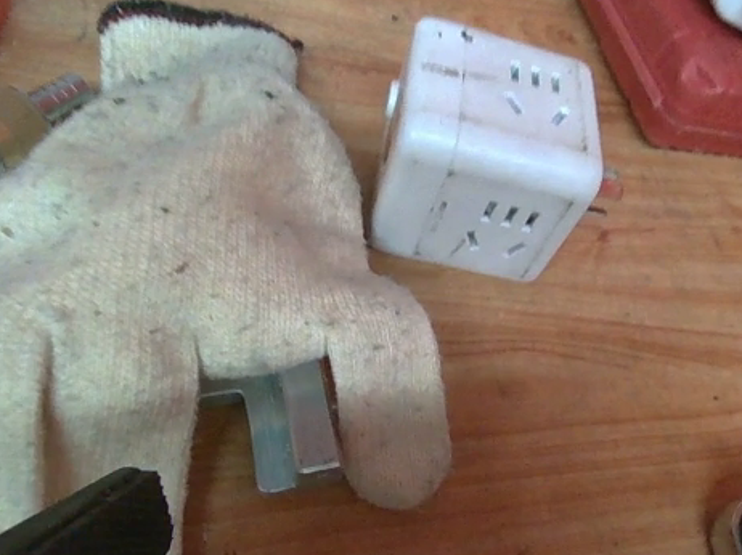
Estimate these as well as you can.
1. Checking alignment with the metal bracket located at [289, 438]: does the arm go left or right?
left
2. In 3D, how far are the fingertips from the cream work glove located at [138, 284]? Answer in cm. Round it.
8
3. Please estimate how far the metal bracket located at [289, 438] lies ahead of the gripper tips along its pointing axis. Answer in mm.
42
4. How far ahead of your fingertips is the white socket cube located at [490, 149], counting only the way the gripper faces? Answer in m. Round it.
0.09
